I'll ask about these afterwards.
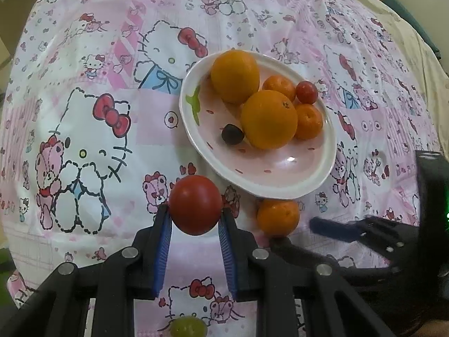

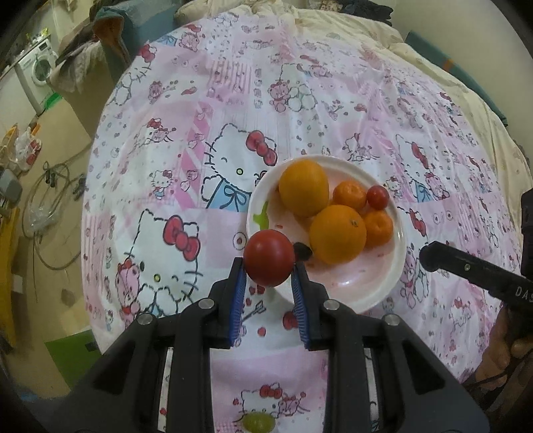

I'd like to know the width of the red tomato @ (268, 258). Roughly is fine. That'd be about 1 inch.
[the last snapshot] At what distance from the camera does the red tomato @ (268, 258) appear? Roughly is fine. Somewhere near 4 inches.
